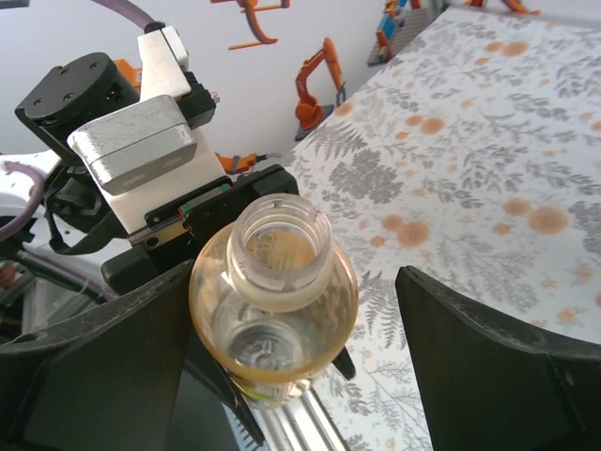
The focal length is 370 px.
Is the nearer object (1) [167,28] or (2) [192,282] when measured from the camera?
(2) [192,282]

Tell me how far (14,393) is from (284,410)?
51.2 cm

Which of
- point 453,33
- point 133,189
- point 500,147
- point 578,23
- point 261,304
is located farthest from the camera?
point 453,33

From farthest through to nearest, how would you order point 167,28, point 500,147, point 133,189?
point 500,147, point 133,189, point 167,28

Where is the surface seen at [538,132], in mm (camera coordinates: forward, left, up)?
(546, -352, 137)

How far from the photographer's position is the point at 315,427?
478 mm

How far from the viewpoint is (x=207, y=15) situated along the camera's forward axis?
0.65 m

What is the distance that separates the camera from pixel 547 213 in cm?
47.7

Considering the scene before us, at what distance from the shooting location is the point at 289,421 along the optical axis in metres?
0.50

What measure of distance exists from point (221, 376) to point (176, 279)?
96 millimetres

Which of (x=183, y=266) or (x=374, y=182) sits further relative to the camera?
(x=374, y=182)

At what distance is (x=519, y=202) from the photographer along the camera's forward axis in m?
0.50

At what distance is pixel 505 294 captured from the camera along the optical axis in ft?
1.48

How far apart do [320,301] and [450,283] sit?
42.2 centimetres

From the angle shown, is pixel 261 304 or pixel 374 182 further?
pixel 374 182

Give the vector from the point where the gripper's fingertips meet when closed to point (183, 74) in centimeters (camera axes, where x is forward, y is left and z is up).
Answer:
(1.2, 5.0, 8.5)

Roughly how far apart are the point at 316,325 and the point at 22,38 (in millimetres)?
688

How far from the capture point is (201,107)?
0.16 metres

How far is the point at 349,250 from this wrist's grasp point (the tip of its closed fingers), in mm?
457

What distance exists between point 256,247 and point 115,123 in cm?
7.9

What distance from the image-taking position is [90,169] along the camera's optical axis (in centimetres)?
14.2

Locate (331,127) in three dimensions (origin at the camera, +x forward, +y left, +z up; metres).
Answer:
(0.789, -0.063, 0.206)

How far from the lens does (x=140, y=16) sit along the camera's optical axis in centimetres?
16.6

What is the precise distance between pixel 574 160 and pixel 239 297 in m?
0.56

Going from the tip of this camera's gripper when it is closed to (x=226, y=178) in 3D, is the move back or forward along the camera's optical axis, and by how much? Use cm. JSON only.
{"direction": "forward", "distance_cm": 5.5}

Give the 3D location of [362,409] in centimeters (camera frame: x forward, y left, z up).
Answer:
(46.2, -7.6, -23.3)

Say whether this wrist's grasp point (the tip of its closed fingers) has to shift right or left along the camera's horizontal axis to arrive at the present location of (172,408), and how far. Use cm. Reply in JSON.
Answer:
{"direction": "left", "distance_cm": 4.0}
